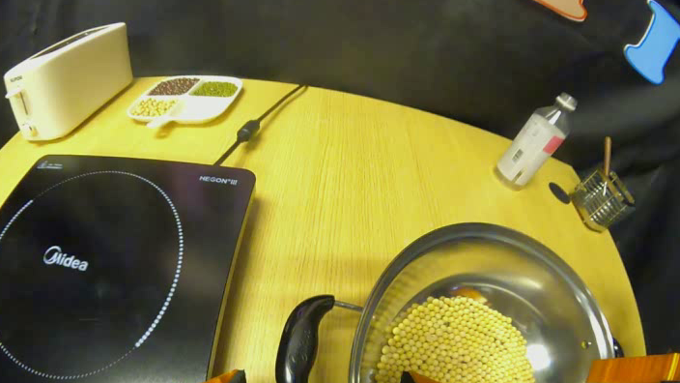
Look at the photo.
Operator: From where this photo was taken, how far away is point x=251, y=292?
Robot: Point x=251, y=292 sits about 9.2 inches away.
Operator: From the camera's point of view, is point x=73, y=330 or the black induction cooktop at x=96, y=274 farther away?
Robot: Farther: the black induction cooktop at x=96, y=274
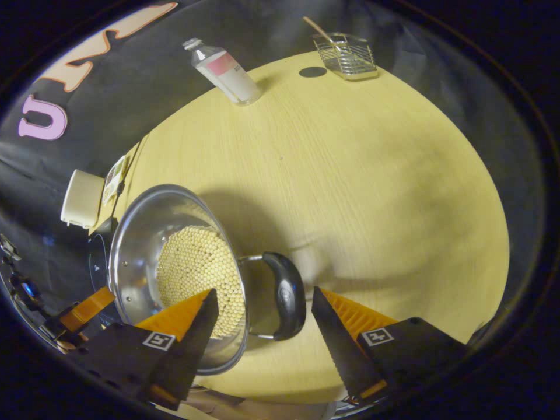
Operator: From where this photo was taken, how far away is the pot at x=139, y=244?
Robot: The pot at x=139, y=244 sits about 9.5 inches away.
Operator: From the camera's point of view, is point x=164, y=116 or point x=413, y=172 farther away?
Robot: Farther: point x=164, y=116
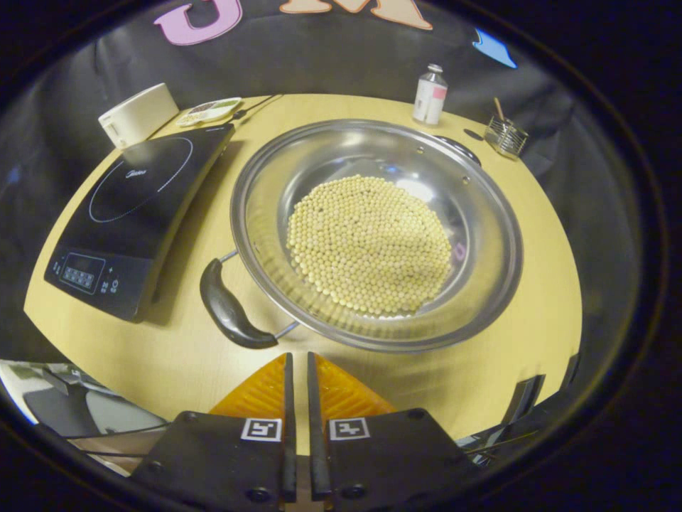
Operator: From where this photo was taken, how far away is point x=471, y=366?
Robot: Point x=471, y=366 sits about 7.1 inches away.
Operator: From the camera's point of view, is point x=244, y=343 or point x=175, y=244 farther away?
Robot: Farther: point x=175, y=244
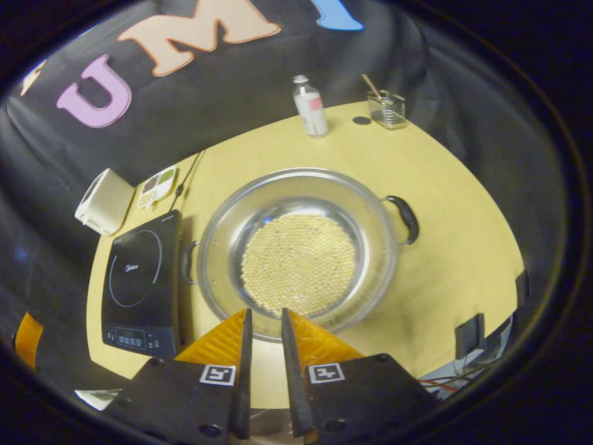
Operator: From where this photo was taken, how far away is the black induction cooktop at x=138, y=279?
Robot: The black induction cooktop at x=138, y=279 sits about 11.4 inches away.
Operator: From the camera's point of view, is point x=377, y=233 or the steel pot at x=299, y=175 farther away?
Robot: Farther: the steel pot at x=299, y=175
